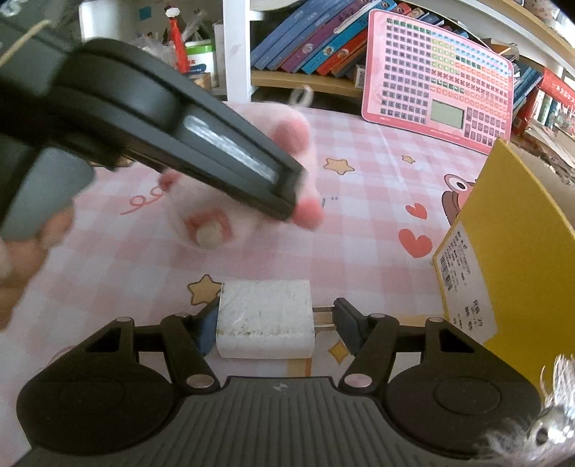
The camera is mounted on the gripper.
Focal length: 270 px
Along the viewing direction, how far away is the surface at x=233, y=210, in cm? 13.9 centimeters.
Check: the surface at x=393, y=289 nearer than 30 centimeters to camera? Yep.
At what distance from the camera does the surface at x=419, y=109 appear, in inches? 14.4 inches.
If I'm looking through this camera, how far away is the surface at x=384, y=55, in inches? 13.4 inches.
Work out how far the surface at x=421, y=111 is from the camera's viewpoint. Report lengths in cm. 36.7 centimeters.
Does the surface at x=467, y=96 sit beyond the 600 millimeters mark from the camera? Nope.
